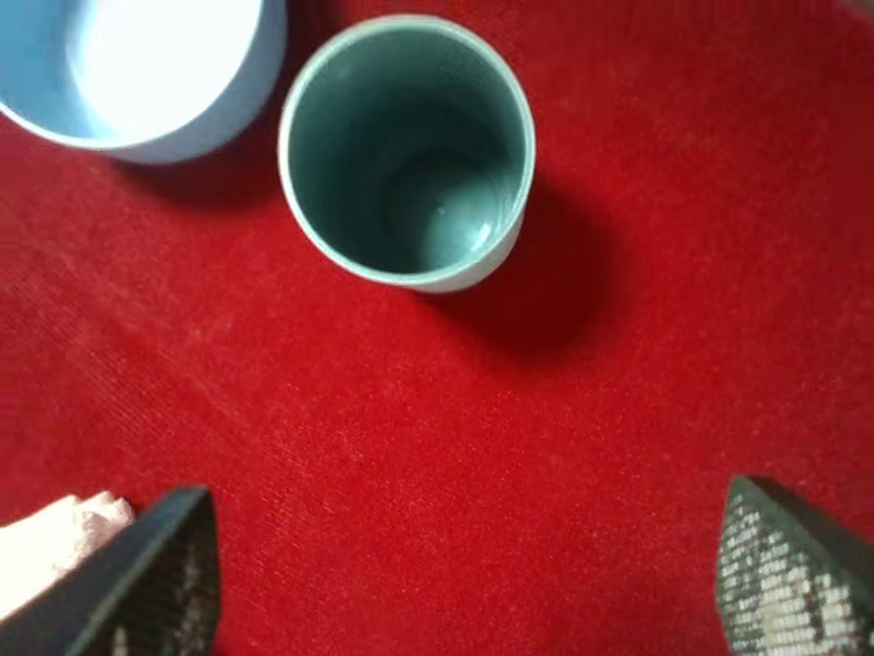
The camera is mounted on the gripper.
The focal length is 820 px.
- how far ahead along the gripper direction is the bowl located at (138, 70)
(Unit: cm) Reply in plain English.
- Projected onto the approach axis, the distance from the fingertips to the bowl located at (138, 70) comes to 24.8 cm.
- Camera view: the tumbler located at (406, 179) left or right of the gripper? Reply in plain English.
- Relative to the end effector, the tumbler located at (406, 179) falls on the left.
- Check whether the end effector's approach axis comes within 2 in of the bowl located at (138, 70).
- no
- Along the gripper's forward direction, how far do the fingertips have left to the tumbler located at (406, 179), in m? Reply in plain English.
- Ignoring sideways offset, the tumbler located at (406, 179) is ahead of the fingertips along the gripper's axis by 0.222 m.
